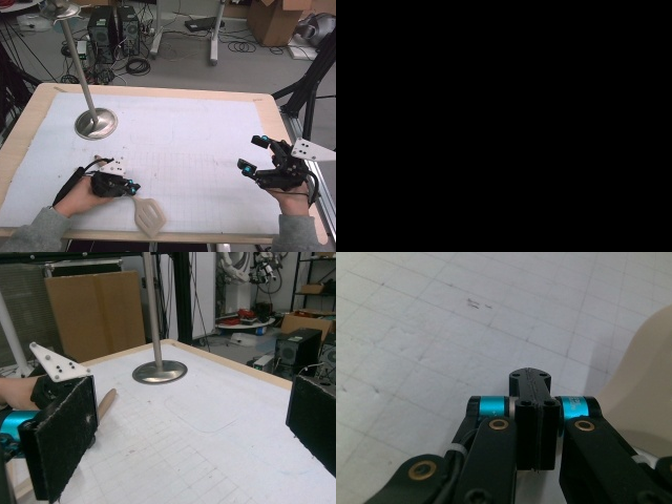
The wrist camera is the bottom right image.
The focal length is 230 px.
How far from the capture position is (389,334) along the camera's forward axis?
0.402ft

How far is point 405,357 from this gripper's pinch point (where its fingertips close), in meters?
0.064

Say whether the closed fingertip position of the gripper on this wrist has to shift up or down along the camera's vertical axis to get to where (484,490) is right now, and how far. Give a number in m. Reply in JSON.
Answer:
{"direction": "down", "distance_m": 0.016}

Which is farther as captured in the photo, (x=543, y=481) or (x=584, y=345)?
(x=584, y=345)

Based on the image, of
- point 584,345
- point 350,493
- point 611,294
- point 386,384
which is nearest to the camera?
point 350,493

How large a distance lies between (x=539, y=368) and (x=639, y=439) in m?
0.057

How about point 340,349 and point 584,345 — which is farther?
point 584,345

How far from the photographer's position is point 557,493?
9.5 centimetres

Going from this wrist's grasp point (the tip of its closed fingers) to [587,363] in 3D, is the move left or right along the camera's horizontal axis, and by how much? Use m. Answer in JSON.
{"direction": "right", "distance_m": 0.037}

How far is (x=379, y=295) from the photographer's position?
134mm

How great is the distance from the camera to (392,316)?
0.421 feet

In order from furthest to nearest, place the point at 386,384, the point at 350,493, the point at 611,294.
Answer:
the point at 611,294 → the point at 386,384 → the point at 350,493

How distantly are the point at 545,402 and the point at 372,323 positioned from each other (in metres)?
0.106

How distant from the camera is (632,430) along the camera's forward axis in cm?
9.5

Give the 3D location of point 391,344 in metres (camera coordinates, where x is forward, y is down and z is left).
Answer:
(0.120, -0.017, 0.059)

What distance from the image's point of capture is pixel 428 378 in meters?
0.113

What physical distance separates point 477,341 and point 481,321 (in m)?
0.015

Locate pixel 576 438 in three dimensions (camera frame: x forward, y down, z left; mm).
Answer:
(64, 17, -21)

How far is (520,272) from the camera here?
0.160m

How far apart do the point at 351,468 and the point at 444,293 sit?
0.105 m

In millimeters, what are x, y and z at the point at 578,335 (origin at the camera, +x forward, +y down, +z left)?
(139, -26, -45)

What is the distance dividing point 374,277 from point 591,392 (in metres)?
0.146

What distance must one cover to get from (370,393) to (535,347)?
0.087 metres

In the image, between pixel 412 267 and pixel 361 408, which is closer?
pixel 361 408

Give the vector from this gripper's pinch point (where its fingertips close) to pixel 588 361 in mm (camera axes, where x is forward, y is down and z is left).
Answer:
(17, -17, -38)

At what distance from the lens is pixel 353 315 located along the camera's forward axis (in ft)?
0.411

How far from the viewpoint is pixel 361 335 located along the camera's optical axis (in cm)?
12.0
